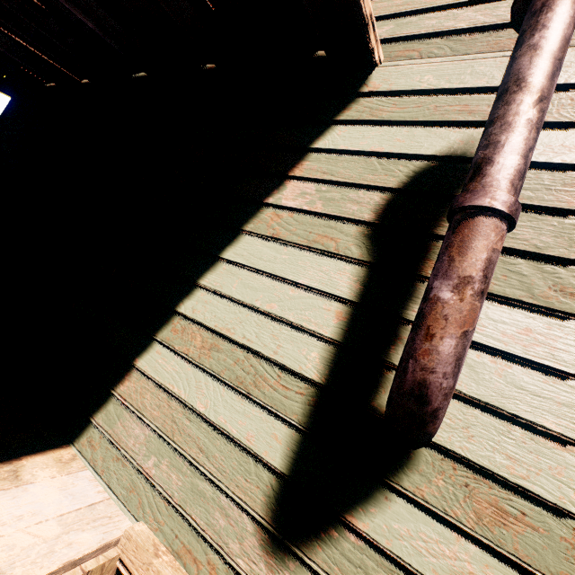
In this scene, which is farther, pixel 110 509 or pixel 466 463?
pixel 110 509

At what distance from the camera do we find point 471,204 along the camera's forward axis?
0.91 m

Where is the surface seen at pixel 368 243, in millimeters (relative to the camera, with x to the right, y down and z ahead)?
(418, -224, 1479)

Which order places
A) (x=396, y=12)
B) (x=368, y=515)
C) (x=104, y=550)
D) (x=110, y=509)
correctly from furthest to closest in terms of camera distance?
1. (x=396, y=12)
2. (x=110, y=509)
3. (x=104, y=550)
4. (x=368, y=515)

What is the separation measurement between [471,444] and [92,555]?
5.57 ft

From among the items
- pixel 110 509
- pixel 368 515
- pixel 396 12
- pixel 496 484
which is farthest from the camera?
pixel 396 12

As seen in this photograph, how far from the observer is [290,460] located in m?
1.30

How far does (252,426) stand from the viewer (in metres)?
1.42

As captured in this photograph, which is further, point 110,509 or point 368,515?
point 110,509

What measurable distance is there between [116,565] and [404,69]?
10.1 feet

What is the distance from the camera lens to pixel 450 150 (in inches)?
57.2

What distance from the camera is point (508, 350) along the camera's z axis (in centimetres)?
111

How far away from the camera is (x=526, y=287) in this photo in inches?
45.3

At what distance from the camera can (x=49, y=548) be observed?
1.22m

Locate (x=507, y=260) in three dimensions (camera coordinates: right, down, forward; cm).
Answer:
(93, -12, 122)

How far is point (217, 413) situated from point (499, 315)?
1.39 m

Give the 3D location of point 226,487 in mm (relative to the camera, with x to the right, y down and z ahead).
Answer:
(-290, 955, 1373)

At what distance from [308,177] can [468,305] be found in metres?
1.24

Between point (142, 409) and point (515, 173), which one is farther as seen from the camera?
point (142, 409)

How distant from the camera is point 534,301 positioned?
1121 millimetres

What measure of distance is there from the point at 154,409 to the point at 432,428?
58.9 inches

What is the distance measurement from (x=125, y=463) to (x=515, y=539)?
6.06 ft

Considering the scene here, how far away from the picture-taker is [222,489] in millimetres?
1383
